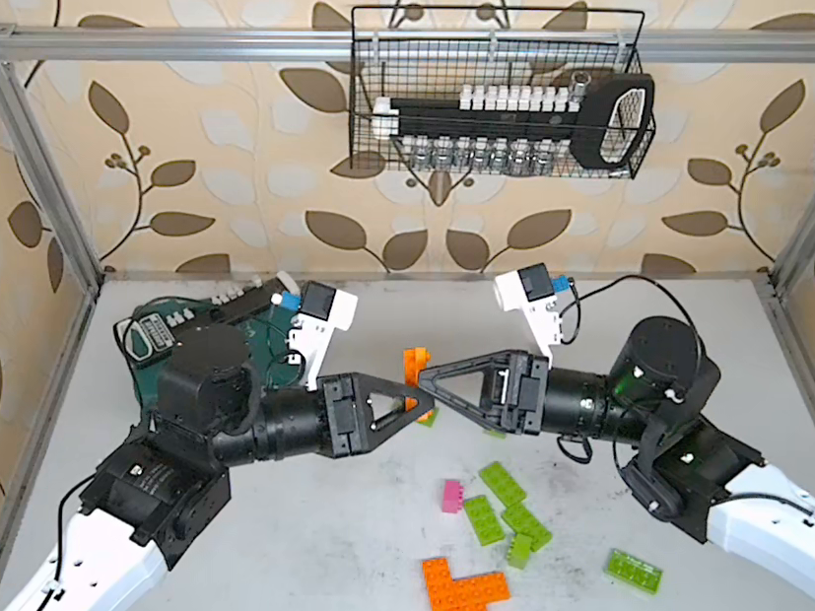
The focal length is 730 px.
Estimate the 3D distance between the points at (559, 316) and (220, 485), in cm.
31.7
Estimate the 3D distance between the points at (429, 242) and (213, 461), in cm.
74.9
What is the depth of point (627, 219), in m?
1.175
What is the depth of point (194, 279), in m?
1.234
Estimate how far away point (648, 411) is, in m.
0.570
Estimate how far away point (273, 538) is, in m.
0.940
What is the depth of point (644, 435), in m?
0.569
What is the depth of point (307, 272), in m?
1.248
